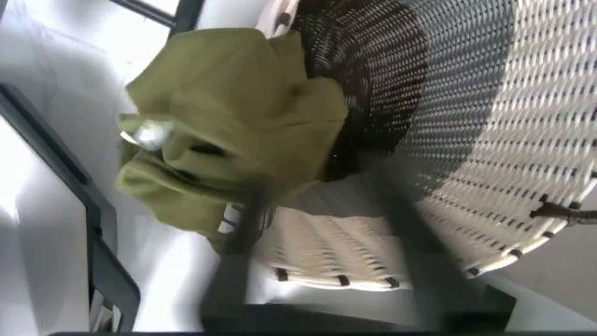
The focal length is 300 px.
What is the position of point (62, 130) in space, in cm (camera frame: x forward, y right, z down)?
(50.3, -39.4, -6.4)

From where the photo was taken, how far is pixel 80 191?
325mm

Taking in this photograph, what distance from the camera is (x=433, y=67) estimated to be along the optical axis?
549 mm

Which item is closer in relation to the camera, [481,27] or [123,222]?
[481,27]

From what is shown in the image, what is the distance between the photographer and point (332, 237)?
0.277 meters

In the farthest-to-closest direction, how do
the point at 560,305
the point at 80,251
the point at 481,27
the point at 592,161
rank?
the point at 560,305 → the point at 481,27 → the point at 80,251 → the point at 592,161

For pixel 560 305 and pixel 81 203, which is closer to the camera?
pixel 81 203

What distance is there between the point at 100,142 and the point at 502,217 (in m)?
0.601

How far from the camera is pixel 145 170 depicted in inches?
6.17

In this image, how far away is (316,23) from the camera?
0.609 m

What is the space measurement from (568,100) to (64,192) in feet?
1.829

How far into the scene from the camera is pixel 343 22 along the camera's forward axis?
0.603 metres

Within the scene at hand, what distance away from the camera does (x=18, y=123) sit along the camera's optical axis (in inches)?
11.13

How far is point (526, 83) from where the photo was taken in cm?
38.6

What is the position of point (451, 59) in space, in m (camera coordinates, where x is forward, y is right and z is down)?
(0.516, 0.268, -0.188)

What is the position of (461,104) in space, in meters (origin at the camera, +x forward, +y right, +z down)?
(0.465, 0.257, -0.099)

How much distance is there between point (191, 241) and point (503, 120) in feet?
1.904

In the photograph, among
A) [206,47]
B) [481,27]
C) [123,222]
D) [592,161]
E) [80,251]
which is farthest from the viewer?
[123,222]

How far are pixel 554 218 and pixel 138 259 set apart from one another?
2.124ft

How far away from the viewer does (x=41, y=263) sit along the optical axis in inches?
12.63

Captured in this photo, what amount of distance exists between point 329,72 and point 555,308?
761mm

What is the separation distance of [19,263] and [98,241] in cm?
7.1

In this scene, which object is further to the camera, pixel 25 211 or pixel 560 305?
pixel 560 305
